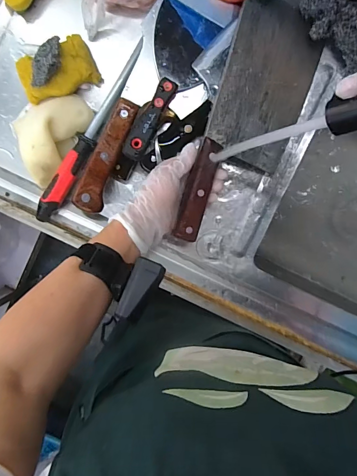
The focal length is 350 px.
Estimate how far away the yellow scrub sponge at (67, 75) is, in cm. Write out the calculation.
Edge pixels: (21, 85), (92, 56)
Physical size ≈ 11.1 cm
Size in the image = sqrt((92 - 21)^2 + (85 - 56)^2) = 77 px
Depth = focal length * physical size / size in the image = 350 * 11.1 / 77 = 50.5 cm
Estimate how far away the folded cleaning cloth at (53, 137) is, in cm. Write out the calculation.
Edge pixels: (80, 97), (28, 174)
Physical size ≈ 13.5 cm
Size in the image = sqrt((80 - 28)^2 + (174 - 97)^2) = 93 px
Depth = focal length * physical size / size in the image = 350 * 13.5 / 93 = 50.8 cm
